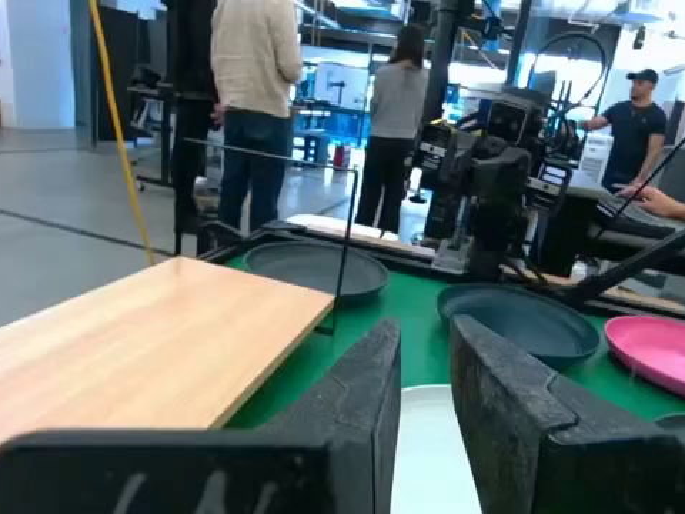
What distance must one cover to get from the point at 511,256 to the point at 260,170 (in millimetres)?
2160

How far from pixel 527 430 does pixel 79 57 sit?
694.6 centimetres

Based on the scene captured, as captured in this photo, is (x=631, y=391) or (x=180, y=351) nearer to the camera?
(x=180, y=351)

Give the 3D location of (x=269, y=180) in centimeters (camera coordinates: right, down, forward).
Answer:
(-41.6, -44.0, 271.8)

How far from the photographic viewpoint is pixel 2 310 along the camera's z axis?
2.154 meters

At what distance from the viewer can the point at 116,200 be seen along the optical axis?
12.741 ft

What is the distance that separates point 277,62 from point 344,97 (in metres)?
2.822

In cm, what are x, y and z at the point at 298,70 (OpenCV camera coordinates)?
(-22.0, -96.8, 243.5)

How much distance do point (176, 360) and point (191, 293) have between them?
0.120 m

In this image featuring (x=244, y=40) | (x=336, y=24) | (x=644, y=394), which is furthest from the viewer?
(x=336, y=24)

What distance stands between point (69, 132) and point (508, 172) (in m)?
6.711

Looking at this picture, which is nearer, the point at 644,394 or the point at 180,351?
the point at 180,351

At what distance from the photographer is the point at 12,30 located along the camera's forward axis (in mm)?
5380

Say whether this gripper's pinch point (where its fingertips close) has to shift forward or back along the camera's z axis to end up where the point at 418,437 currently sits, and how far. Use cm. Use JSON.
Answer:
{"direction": "forward", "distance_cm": 26.7}

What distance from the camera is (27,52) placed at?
5.516 m

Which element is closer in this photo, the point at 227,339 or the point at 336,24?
the point at 227,339

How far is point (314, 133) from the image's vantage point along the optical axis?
518.6cm

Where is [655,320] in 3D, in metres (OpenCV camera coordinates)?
(0.437, 0.088, 0.604)

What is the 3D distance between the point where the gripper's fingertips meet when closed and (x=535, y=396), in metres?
0.045

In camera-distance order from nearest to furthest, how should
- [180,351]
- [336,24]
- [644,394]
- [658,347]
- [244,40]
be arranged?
[180,351]
[644,394]
[658,347]
[244,40]
[336,24]

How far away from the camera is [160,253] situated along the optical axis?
2961mm

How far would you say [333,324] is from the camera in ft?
1.756

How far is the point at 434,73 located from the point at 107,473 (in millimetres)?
1171

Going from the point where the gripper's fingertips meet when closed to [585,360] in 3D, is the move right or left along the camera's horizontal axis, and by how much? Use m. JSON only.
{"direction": "right", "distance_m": 0.272}

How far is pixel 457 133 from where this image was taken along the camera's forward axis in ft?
1.825

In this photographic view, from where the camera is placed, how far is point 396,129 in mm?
2747

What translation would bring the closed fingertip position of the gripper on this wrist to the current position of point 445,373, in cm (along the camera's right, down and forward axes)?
(8.9, 10.2, 36.8)
